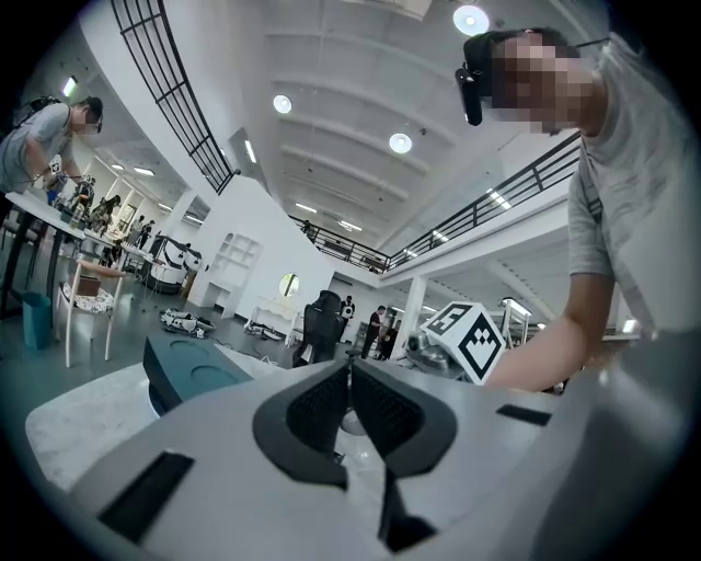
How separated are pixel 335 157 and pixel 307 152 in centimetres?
111.8

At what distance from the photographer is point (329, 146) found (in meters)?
4.688

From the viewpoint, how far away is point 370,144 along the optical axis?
4.182 m

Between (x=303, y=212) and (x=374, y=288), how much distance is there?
5.777m

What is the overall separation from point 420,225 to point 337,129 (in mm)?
4483

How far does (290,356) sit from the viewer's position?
2574 mm

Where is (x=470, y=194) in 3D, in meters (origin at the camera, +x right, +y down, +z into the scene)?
(3.701, -2.601, 4.072)

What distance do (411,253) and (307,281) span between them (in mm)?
3401

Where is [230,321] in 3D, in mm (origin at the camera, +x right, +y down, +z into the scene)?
(-2459, 876, 2955)

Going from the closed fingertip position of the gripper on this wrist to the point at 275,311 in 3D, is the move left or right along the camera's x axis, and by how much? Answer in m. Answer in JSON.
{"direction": "left", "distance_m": 1.629}

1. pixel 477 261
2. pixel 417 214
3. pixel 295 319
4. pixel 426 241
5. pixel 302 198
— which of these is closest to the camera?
pixel 477 261

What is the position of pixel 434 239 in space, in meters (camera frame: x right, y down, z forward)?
(2.314, -1.092, 4.158)

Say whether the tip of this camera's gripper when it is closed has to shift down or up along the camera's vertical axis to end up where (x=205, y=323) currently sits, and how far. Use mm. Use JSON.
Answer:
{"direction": "down", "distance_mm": 598}

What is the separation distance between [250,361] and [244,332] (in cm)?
286.4

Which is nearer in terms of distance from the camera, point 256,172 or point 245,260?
point 245,260

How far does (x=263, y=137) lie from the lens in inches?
161.85

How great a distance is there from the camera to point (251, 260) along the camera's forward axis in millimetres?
3549

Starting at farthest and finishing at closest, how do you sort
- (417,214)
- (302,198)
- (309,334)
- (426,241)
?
(302,198)
(417,214)
(426,241)
(309,334)

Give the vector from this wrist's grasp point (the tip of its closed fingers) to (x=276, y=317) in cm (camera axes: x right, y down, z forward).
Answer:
(-163.0, 79.3, 336.9)

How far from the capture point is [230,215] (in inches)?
141.77

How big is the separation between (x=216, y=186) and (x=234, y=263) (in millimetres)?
2634

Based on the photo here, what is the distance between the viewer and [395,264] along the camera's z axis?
19.125ft

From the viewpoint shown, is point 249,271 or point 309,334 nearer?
point 309,334

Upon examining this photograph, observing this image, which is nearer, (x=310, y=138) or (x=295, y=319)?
(x=295, y=319)

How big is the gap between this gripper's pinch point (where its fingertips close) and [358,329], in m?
5.980

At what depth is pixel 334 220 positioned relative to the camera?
8.605 m

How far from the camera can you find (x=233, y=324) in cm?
286.7
